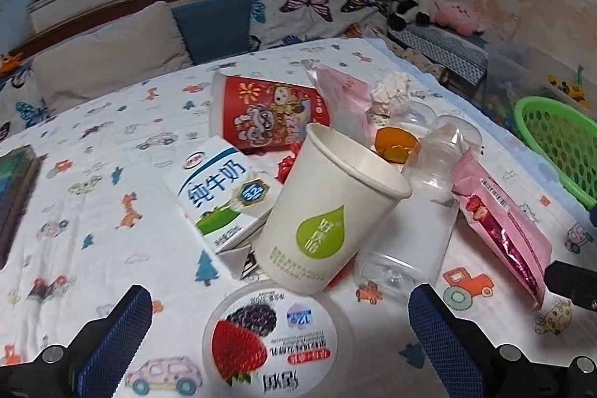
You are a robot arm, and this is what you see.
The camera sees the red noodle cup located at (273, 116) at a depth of 11 in.
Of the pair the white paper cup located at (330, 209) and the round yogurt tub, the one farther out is the round yogurt tub.
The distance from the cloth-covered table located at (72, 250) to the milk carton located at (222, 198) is 7 in.
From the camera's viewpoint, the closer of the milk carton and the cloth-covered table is the milk carton.
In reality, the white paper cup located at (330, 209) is 2 in wide.
